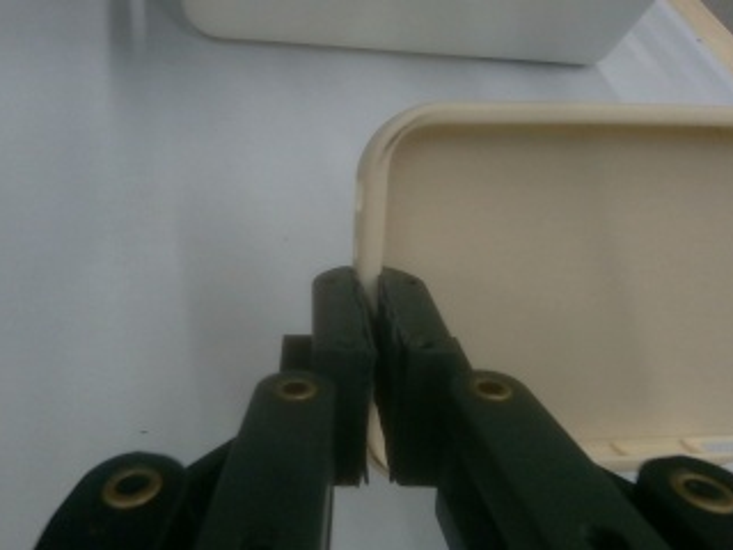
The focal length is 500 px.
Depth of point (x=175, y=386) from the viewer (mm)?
It's about 163mm away.
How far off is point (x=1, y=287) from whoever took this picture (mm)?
It's 161mm away.
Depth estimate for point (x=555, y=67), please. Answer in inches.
12.7in, roughly.
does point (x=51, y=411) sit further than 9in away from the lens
Nope.
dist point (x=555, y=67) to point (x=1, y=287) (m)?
0.323m
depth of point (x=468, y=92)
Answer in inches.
Roughly 11.3in.
